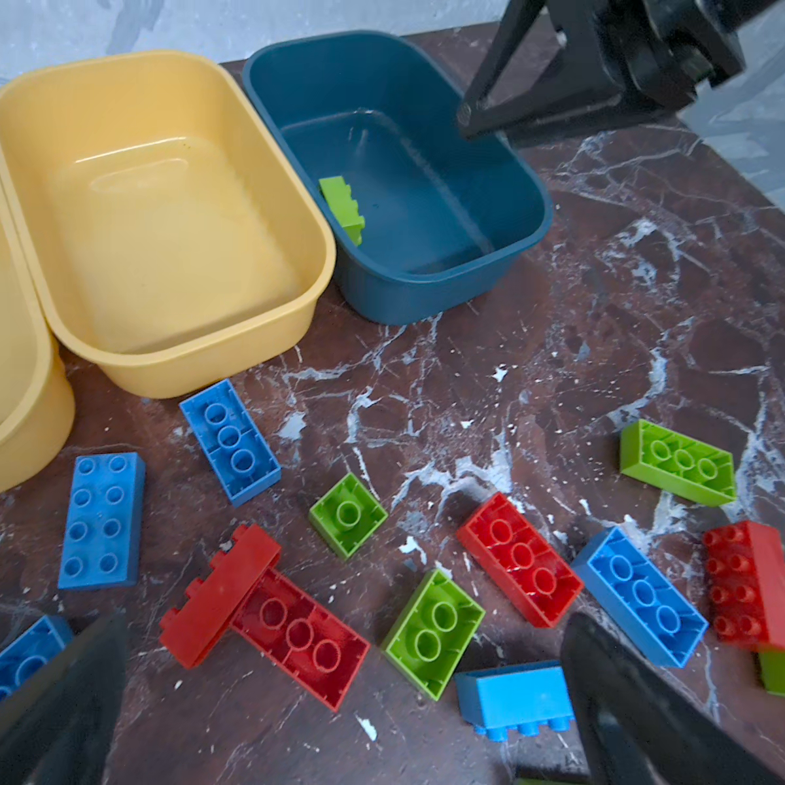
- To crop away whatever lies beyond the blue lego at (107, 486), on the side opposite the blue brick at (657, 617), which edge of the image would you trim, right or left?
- left
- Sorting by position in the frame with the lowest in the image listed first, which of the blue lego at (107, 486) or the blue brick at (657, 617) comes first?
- the blue brick
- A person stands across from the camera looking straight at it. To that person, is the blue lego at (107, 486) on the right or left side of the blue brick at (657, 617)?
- right
